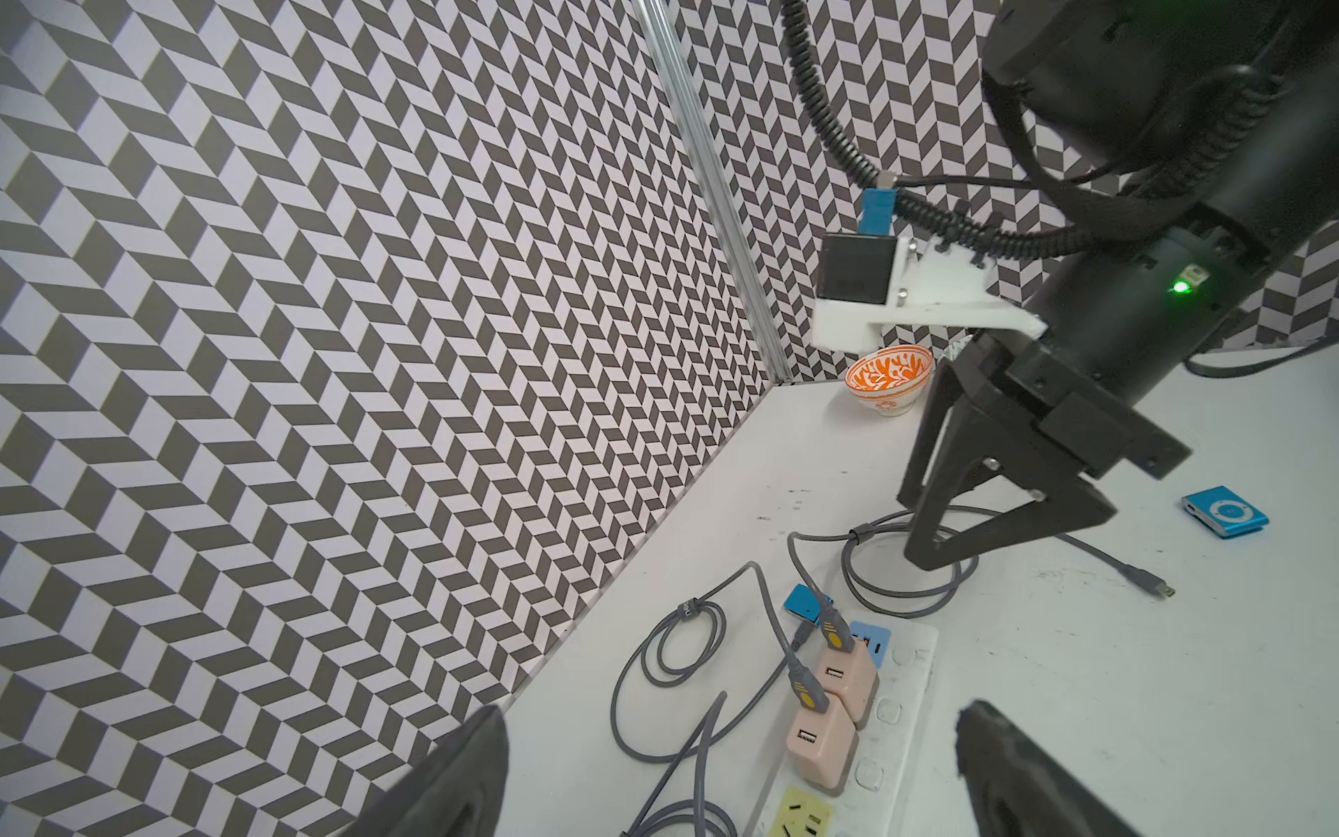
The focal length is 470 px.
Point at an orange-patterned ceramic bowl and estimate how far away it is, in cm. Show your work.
Position in the image: (890, 376)
Opposite edges: (870, 407), (906, 344)
Span in the image = sqrt((906 - 870)^2 + (407 - 344)^2) = 73 px
Real span ≈ 10.3 cm
Distance from the camera = focal length * real span / span in the image = 470 * 10.3 / 73 = 66.3 cm
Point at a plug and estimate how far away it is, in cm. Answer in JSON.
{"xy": [848, 675], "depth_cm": 32.0}
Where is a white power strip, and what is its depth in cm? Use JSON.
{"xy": [913, 640], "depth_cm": 37.2}
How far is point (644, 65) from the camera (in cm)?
63.5
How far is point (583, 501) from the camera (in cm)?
59.5
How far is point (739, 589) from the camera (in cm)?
50.4
